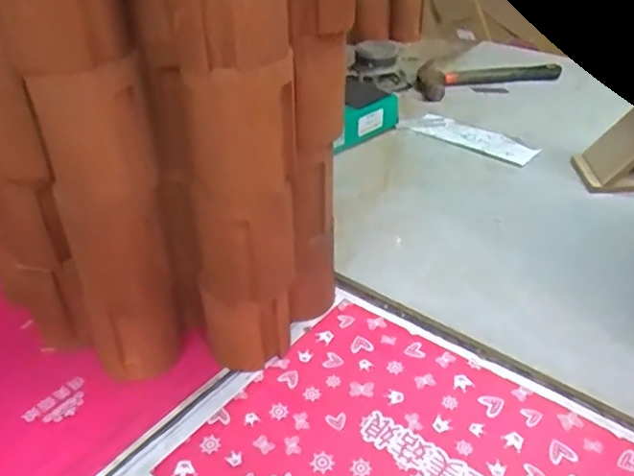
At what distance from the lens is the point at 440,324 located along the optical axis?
1.963ft

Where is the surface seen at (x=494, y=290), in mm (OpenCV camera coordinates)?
(185, 54, 624)

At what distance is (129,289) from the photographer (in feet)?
1.69

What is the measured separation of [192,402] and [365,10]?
0.79 meters

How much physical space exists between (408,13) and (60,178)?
2.894 ft

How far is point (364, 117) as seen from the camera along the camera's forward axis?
2.738 feet

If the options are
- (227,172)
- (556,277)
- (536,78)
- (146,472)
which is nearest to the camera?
(227,172)

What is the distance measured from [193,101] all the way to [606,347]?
434 mm

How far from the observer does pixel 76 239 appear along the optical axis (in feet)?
1.55

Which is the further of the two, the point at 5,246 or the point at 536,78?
the point at 536,78

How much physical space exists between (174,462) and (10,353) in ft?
0.70

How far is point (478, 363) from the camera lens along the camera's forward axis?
56.3 cm

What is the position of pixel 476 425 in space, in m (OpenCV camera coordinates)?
(0.135, 0.159, 0.509)

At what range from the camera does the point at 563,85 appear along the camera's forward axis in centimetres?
96.9

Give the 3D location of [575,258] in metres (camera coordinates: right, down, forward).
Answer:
(0.285, 0.023, 0.662)

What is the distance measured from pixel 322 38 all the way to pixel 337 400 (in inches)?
12.07

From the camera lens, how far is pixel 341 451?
49.4cm

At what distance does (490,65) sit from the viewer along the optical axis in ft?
3.35

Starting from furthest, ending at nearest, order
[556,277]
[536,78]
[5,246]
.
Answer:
[536,78] > [556,277] > [5,246]

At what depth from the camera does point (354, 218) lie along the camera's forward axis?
0.72 meters

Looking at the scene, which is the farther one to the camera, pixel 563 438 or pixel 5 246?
pixel 5 246

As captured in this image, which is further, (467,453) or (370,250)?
(370,250)

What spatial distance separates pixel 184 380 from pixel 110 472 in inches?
3.95
